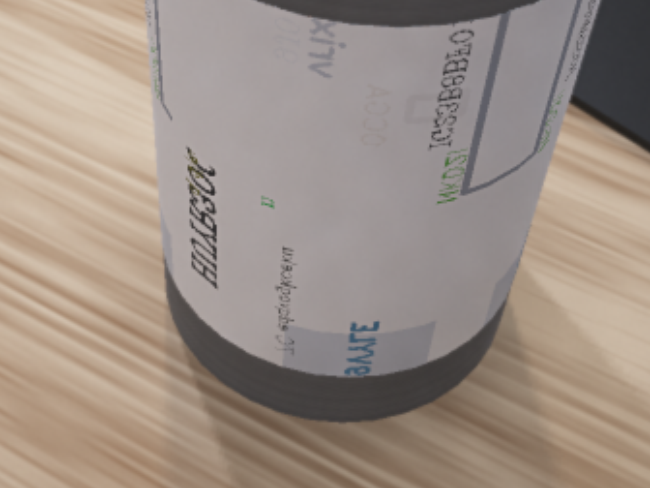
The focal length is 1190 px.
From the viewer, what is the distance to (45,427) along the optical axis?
0.202m

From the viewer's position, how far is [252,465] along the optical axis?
0.657 ft

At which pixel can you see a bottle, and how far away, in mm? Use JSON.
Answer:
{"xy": [370, 0], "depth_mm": 133}

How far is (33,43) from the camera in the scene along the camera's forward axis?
260 millimetres

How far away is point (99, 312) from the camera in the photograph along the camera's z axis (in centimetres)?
21.7

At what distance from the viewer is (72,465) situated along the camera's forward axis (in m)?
0.198

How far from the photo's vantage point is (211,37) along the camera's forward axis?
14.7cm

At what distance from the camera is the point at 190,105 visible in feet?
0.526

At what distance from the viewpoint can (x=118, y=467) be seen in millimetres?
198
